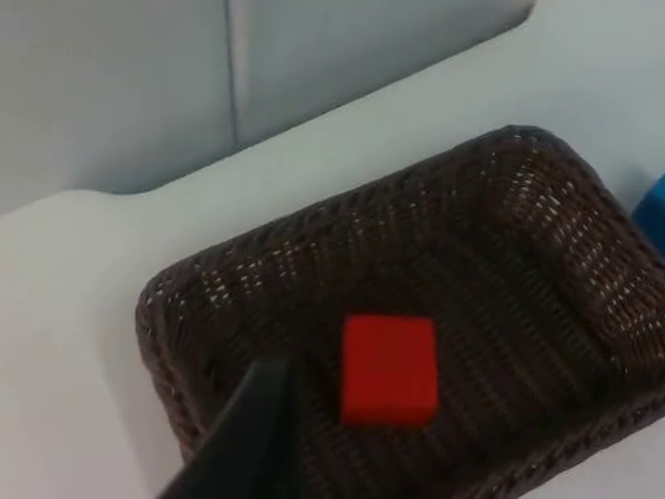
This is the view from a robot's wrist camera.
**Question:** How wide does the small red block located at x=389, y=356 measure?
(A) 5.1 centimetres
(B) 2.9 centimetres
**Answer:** (A) 5.1 centimetres

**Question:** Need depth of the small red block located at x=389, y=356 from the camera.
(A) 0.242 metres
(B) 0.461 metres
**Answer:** (B) 0.461 metres

